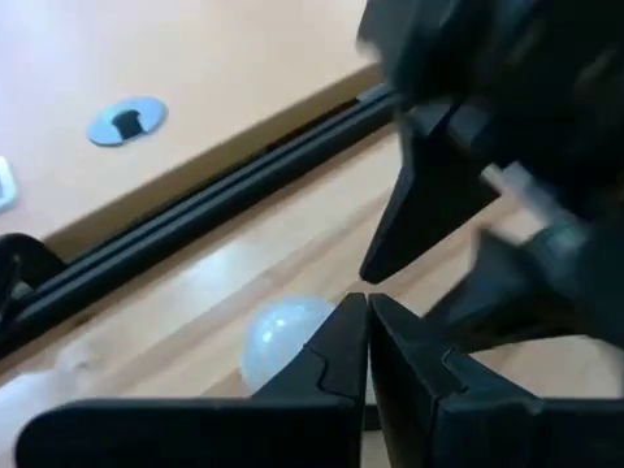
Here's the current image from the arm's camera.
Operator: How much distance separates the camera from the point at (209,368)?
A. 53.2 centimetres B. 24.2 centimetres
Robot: B
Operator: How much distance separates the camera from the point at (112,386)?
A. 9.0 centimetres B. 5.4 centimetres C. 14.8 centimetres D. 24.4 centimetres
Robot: D
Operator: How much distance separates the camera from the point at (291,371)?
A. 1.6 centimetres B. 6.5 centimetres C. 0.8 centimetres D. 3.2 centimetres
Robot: B
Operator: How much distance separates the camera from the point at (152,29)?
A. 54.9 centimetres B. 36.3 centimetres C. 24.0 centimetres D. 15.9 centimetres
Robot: A
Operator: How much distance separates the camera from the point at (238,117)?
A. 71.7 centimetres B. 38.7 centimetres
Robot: B
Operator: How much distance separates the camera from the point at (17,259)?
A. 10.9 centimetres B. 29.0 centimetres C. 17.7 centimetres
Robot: B
